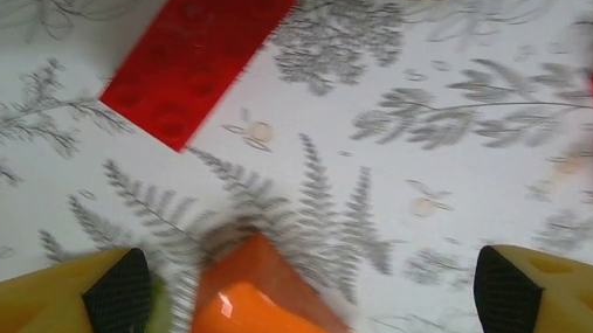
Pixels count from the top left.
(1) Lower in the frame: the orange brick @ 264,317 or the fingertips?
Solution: The orange brick @ 264,317
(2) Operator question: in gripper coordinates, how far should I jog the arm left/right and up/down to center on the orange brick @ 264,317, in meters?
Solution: Left by 0.015 m and down by 0.062 m
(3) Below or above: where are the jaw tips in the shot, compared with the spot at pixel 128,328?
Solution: Above
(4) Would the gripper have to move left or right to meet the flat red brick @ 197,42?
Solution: Left
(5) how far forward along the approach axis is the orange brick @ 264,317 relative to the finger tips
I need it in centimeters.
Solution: 3.7 cm
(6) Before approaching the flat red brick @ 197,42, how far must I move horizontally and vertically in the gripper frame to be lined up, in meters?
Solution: Left by 0.035 m and up by 0.027 m
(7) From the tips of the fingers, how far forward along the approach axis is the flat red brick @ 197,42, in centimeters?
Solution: 6.5 cm
